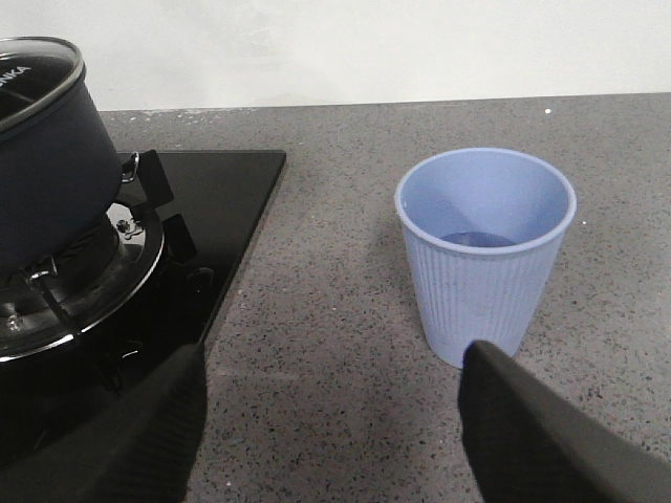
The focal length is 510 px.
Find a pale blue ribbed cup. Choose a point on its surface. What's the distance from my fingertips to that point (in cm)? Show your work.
Where the fingertips would meet: pixel (342, 379), depth ≈ 11.7 cm
Pale blue ribbed cup: pixel (485, 214), depth ≈ 28.8 cm
Forward = object depth − fingertip depth = 28.8 − 11.7 = 17.1 cm
Right of the fingertips ≈ 8.1 cm
Down from the fingertips ≈ -4.7 cm
Distance = √(forward² + right² + down²) = √(17.1² + 8.1² + (-4.7)²) = 19.5 cm
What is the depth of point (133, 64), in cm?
56.0
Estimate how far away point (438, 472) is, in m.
0.255
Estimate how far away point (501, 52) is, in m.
0.501
